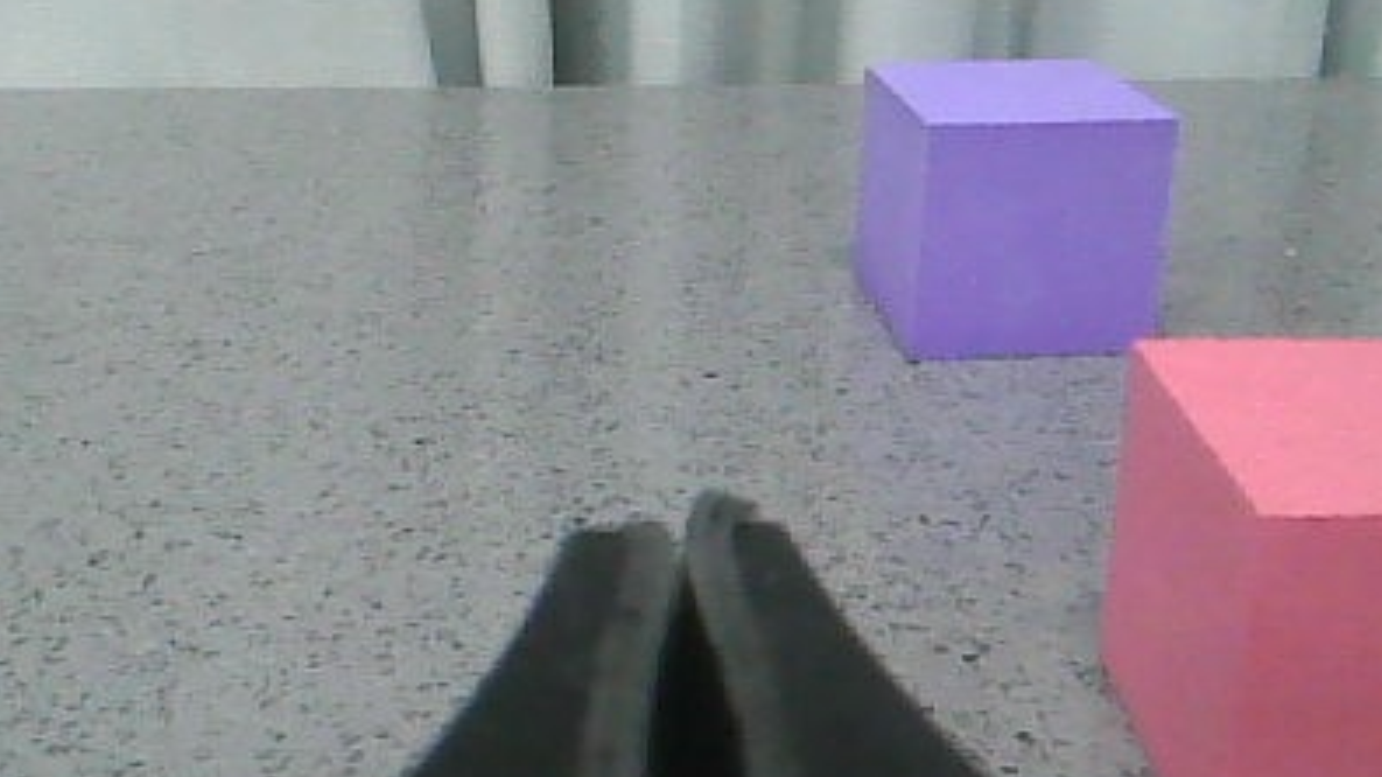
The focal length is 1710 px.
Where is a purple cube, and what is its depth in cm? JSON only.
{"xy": [1012, 176], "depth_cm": 39.9}
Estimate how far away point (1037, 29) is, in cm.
71.1
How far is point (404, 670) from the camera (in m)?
0.288
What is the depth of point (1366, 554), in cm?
22.4
